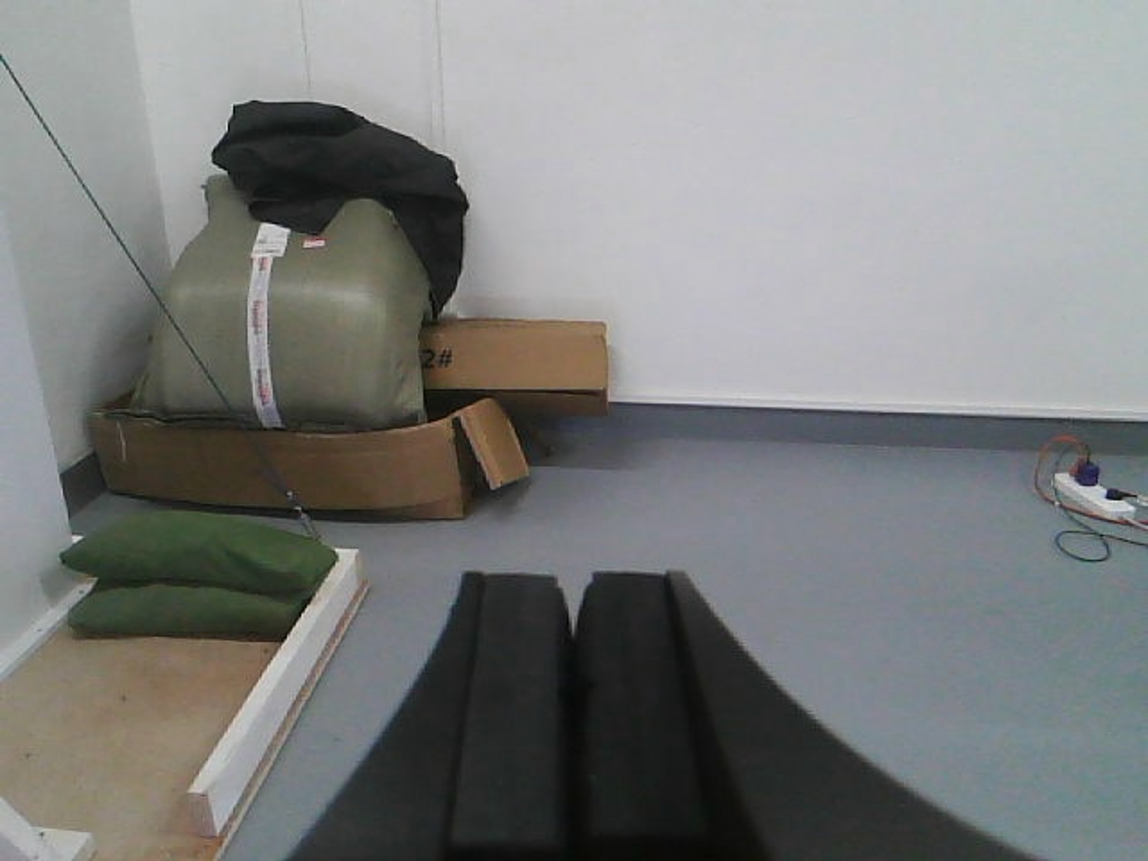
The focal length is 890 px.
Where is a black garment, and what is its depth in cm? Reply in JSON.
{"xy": [305, 156], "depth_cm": 203.0}
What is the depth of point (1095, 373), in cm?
234.5
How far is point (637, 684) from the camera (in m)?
0.11
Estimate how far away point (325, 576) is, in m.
1.66
